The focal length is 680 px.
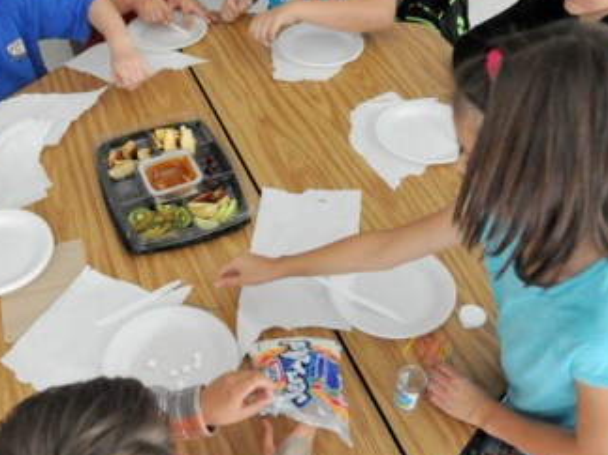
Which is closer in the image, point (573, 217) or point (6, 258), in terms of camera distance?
point (573, 217)

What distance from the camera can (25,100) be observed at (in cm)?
176

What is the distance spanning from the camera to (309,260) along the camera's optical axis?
1288mm

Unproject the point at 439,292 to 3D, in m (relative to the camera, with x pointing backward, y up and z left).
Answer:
(-1.33, -0.12, -0.25)

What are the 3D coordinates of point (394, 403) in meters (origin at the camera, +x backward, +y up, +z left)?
(-1.18, -0.29, -0.15)

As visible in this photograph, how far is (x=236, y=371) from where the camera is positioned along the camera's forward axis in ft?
3.69

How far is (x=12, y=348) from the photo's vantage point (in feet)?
3.98

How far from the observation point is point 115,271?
1348 millimetres

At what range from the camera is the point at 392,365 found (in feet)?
4.02

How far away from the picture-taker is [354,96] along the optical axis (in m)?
1.78

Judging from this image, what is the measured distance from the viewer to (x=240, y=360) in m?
1.21

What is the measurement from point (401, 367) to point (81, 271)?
649 millimetres

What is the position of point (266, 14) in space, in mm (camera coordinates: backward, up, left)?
(-1912, 609, 112)

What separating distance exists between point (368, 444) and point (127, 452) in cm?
48

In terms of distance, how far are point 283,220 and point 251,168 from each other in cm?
20

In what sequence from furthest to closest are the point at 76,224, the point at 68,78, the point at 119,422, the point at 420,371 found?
the point at 68,78 > the point at 76,224 > the point at 420,371 > the point at 119,422

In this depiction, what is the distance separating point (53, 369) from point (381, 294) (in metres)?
0.62

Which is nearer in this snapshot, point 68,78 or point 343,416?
point 343,416

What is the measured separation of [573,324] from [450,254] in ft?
1.25

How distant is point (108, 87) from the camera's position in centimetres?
182

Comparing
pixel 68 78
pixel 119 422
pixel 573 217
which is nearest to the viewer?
pixel 119 422

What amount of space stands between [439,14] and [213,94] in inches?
40.4

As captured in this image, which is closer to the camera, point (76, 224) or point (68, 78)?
point (76, 224)
